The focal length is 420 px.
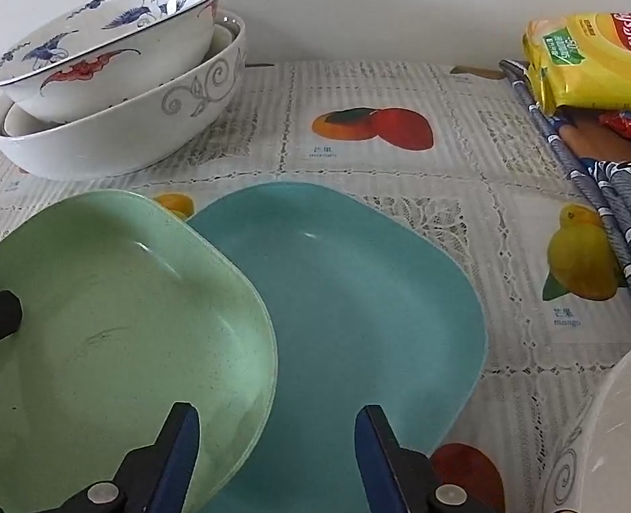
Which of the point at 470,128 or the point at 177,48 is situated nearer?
the point at 177,48

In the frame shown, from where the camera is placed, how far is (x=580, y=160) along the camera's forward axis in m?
0.250

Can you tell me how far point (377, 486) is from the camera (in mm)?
84

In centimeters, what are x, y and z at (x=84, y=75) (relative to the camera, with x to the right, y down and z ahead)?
(-12.1, -10.4, 18.7)

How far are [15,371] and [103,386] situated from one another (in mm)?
45

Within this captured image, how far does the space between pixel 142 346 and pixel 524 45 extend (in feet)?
1.234

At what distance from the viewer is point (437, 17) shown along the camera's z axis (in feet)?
1.099

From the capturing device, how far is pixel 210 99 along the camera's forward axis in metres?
0.230

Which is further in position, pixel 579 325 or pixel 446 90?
pixel 446 90

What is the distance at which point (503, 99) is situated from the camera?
12.37 inches

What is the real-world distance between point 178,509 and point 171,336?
78 mm

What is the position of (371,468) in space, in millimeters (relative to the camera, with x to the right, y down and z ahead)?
(15, 50, 91)

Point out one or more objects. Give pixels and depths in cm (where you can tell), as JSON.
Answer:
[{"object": "teal plate", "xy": [350, 349], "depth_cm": 17.1}, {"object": "green plate", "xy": [107, 336], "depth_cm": 14.6}, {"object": "yellow snack bag", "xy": [621, 65]}]

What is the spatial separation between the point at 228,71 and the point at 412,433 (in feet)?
0.721

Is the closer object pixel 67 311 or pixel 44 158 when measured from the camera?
pixel 67 311

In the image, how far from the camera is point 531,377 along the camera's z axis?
0.539 feet

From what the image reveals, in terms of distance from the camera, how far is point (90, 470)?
115mm

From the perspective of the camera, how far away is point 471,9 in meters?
0.325
